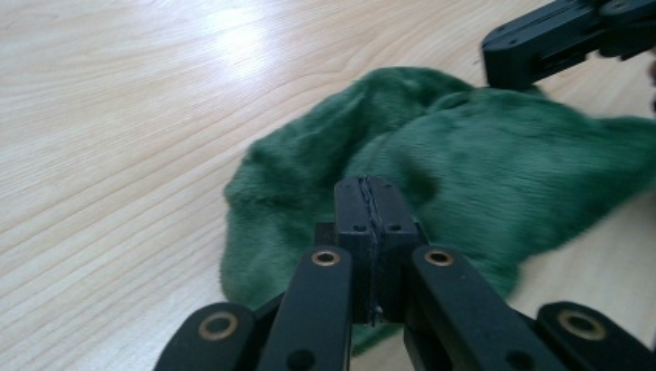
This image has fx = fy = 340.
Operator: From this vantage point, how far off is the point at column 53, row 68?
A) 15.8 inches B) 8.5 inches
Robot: B
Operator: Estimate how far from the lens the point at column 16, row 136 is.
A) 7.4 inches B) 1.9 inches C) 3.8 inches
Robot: A
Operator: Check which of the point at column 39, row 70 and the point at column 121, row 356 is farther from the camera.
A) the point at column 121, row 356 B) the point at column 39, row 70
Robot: B
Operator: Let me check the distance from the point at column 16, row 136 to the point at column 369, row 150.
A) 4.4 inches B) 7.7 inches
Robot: B
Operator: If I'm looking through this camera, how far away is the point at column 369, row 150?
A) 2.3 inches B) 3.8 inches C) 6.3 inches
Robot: C
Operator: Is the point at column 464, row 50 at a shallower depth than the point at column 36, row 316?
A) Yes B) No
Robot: B
